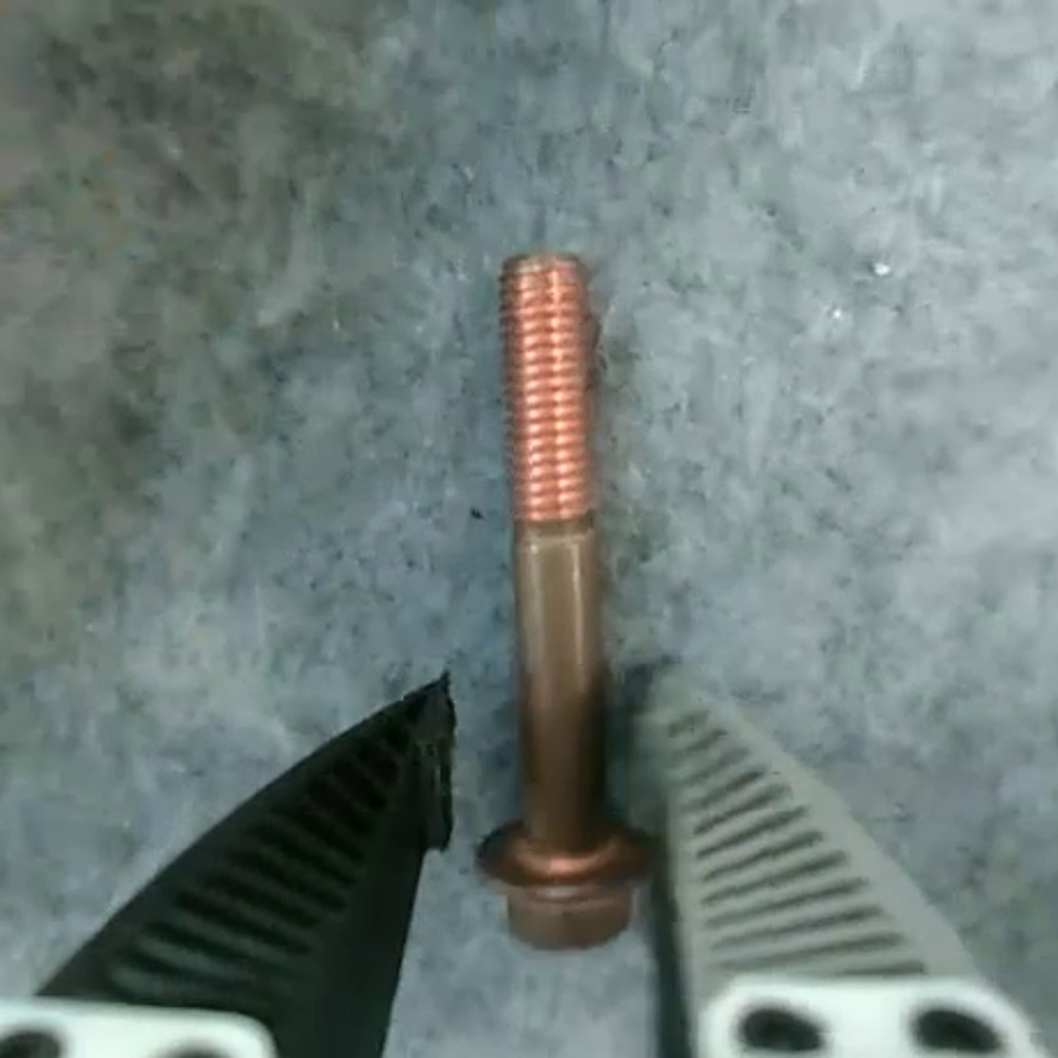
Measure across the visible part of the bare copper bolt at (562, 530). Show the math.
Actual span ≈ 7.5 cm
Edges: (562, 257), (562, 946)
Span in pixels = 946 - 257 = 689 px
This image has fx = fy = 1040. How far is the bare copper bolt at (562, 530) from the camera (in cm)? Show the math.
Distance = focal length · actual span / span in pixels = 1040 · 7.5 / 689 = 11.3 cm
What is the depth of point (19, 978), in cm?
14.5
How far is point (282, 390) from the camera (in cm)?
12.2
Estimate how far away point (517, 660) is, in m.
0.126
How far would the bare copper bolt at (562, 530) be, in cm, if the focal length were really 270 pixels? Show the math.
Distance = focal length · actual span / span in pixels = 270 · 7.5 / 689 = 2.9 cm
